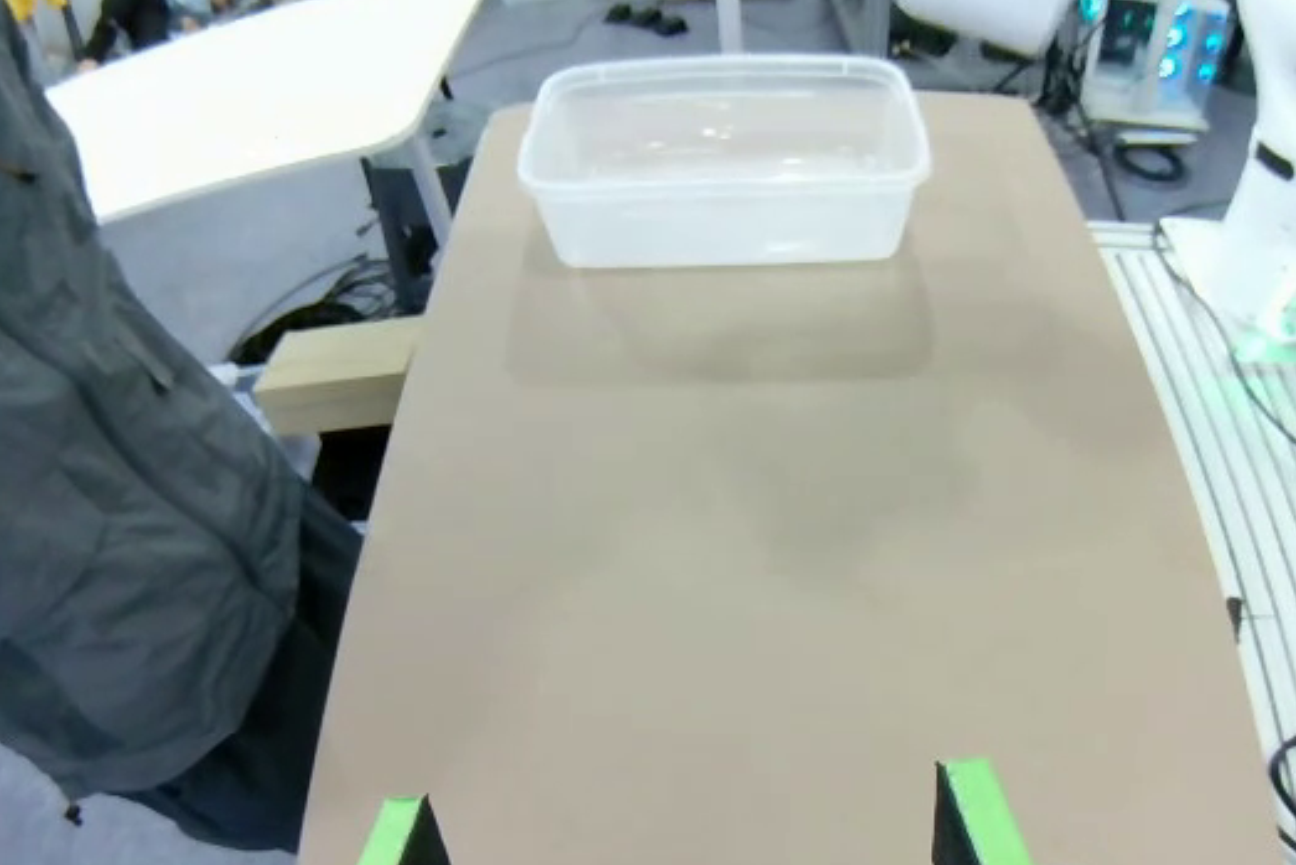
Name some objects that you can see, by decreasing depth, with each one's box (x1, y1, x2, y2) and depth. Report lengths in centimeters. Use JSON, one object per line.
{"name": "black power cable", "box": [1113, 139, 1189, 186], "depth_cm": 223.3}
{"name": "wooden block", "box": [253, 317, 426, 436], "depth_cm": 164.0}
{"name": "clear plastic container", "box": [518, 55, 929, 268], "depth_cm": 81.8}

